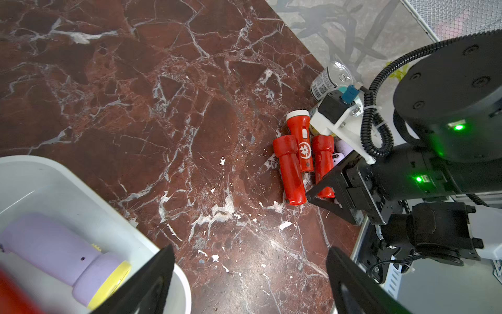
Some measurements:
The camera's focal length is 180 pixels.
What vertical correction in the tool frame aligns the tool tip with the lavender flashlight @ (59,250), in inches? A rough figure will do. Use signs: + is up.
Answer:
-3
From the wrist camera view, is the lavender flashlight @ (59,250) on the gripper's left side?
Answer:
yes
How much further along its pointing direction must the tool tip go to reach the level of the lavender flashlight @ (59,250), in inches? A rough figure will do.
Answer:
2
